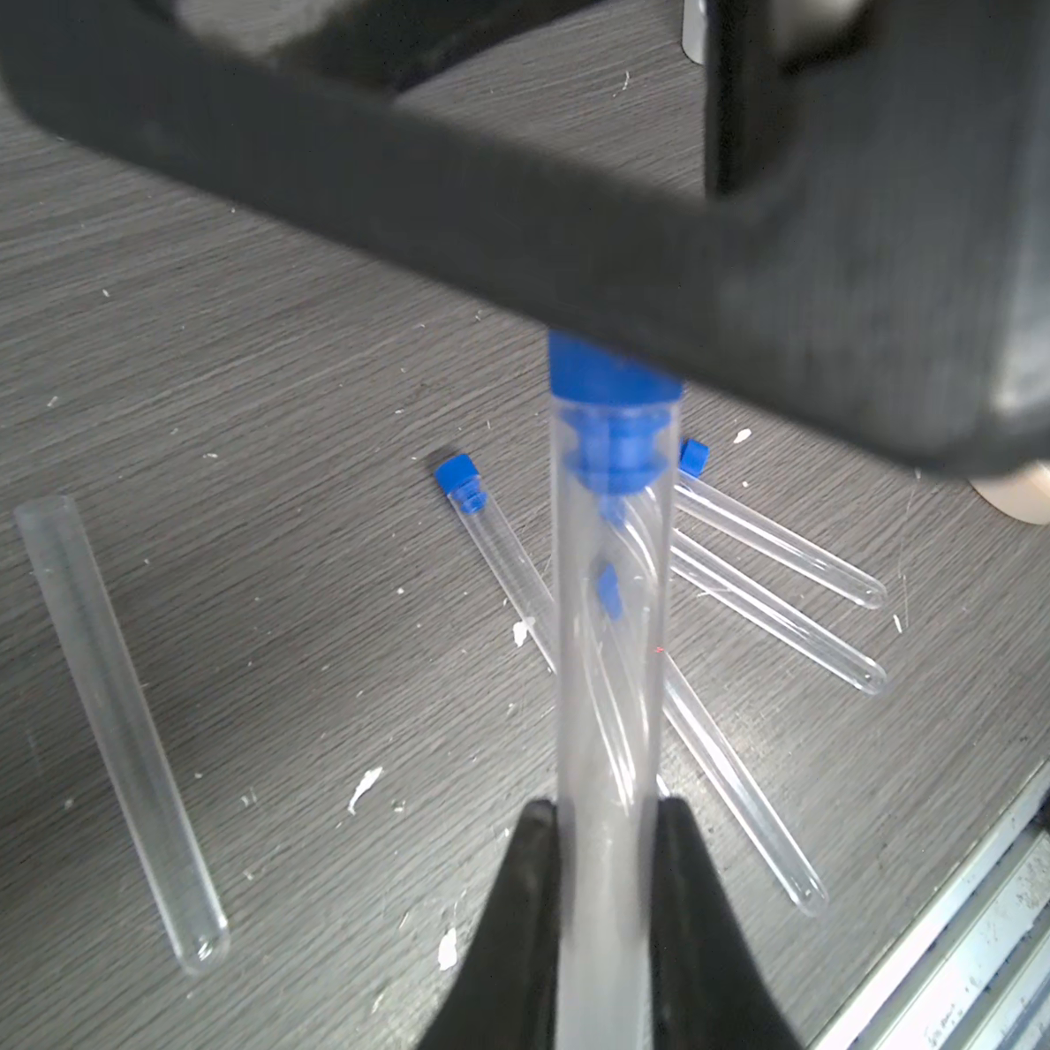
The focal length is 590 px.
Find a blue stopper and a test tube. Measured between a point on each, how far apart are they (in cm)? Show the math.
Blue stopper: pixel (458, 478), depth ≈ 23.2 cm
Test tube: pixel (52, 529), depth ≈ 19.5 cm
Difference across the image ≈ 12.8 cm
Depth difference = 23.2 - 19.5 = 3.7 cm
Distance = √(difference across the image² + depth difference²) = √(12.8² + 3.7²) = 13.3 cm
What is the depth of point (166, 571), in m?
0.21
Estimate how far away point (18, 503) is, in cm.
19.8
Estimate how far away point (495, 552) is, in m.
0.24
